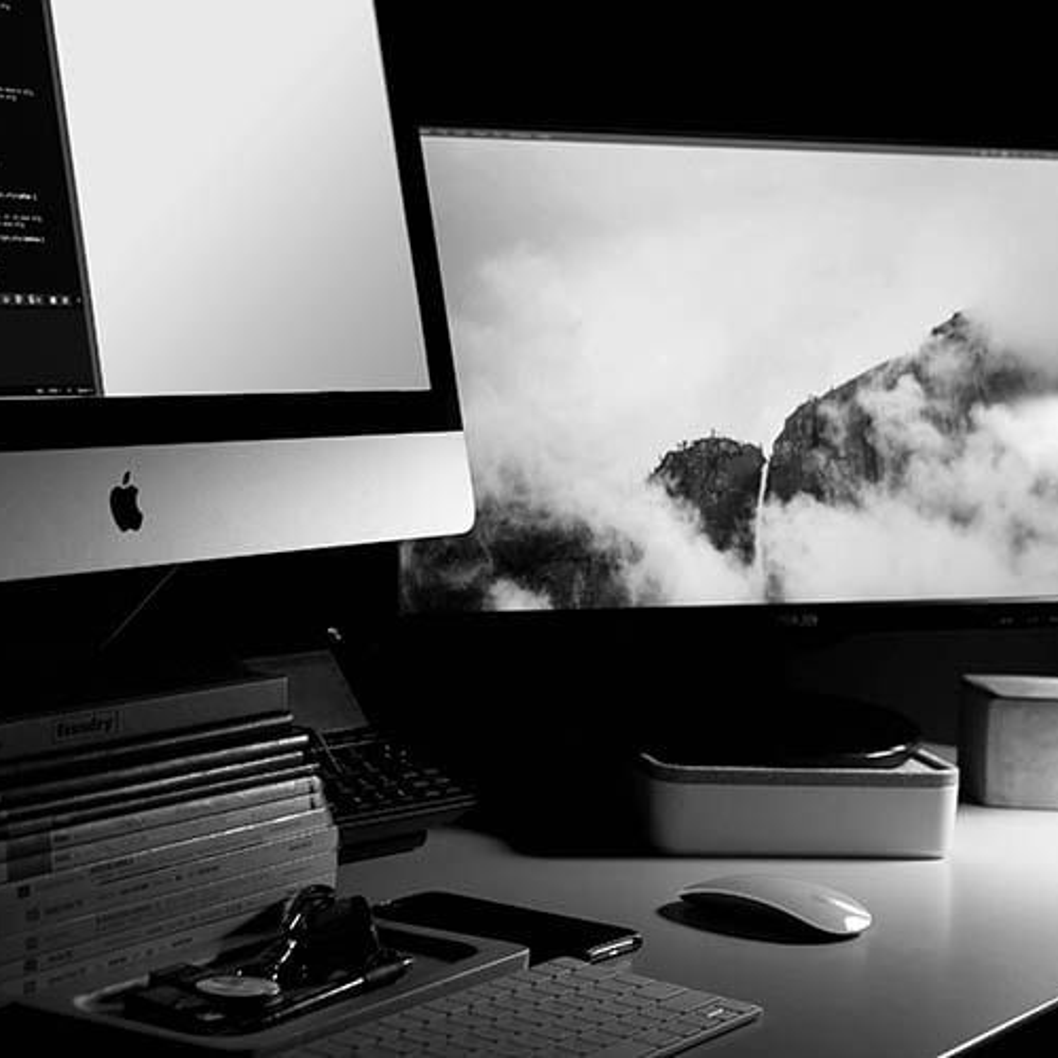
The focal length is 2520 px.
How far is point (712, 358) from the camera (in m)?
1.691
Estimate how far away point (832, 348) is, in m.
1.726
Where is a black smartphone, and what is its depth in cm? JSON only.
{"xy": [515, 925], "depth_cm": 135.0}
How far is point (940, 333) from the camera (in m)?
1.754
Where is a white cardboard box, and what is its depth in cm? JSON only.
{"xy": [800, 807], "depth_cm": 155.3}
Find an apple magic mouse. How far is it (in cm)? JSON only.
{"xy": [783, 902], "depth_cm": 137.8}
